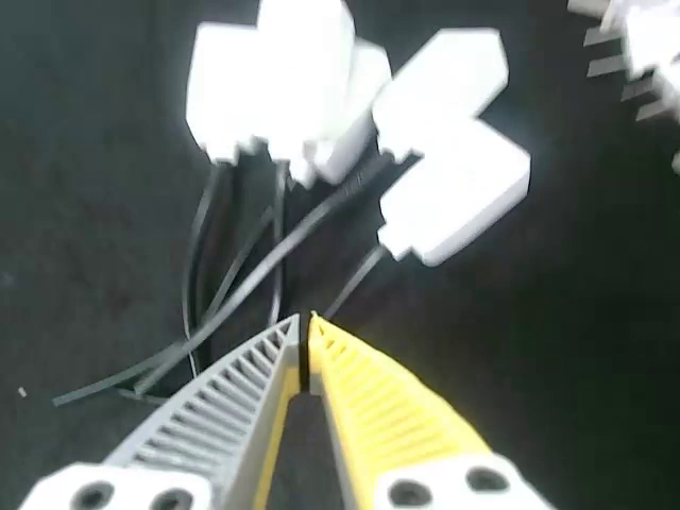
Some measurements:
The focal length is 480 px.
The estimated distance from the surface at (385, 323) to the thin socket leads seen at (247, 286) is 5.2 cm.
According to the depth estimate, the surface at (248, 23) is 21.2 cm from the camera.
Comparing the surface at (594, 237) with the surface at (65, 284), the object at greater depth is the surface at (65, 284).
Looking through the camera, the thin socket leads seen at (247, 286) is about 17.3 cm away.
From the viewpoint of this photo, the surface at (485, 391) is 17.0 cm away.
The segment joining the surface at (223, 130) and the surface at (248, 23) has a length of 6.3 cm.
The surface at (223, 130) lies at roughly 18.0 cm from the camera.
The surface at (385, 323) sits 17.9 cm from the camera.
